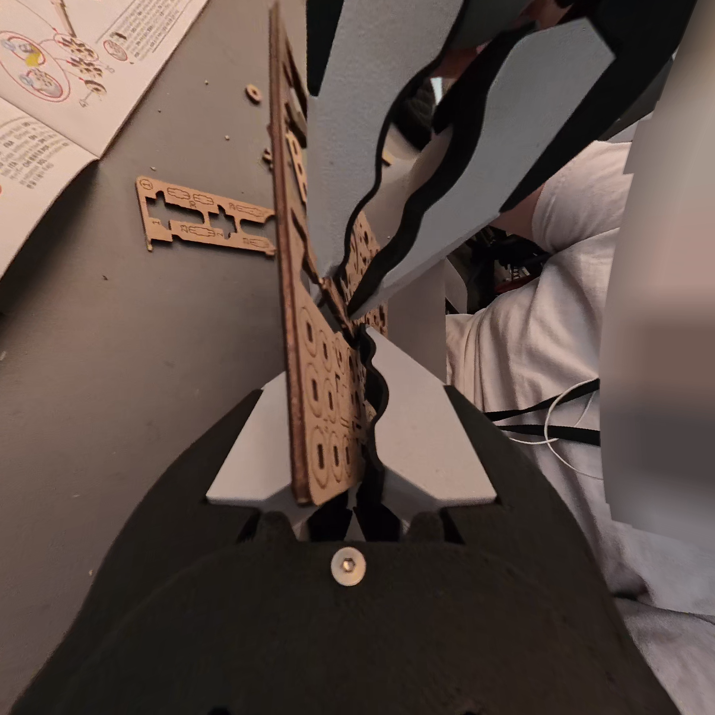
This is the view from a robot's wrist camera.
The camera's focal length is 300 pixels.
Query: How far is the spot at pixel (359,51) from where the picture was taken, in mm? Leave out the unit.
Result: 71
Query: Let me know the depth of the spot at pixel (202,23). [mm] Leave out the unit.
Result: 178
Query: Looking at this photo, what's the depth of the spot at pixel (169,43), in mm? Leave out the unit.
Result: 159
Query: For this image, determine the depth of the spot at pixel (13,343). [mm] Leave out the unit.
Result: 101
